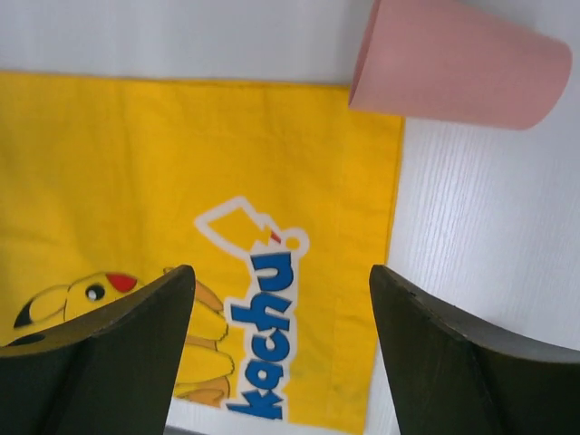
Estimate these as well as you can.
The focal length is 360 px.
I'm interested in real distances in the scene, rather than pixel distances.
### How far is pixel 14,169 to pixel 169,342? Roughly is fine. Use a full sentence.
From pixel 14,169 to pixel 169,342 it is 40 centimetres.

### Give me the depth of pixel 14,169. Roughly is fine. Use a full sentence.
The picture puts pixel 14,169 at a depth of 39 centimetres.

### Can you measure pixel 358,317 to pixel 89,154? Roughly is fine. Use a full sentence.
Going straight from pixel 358,317 to pixel 89,154 covers 33 centimetres.

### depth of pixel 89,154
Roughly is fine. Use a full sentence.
The distance from the camera to pixel 89,154 comes out to 37 centimetres.

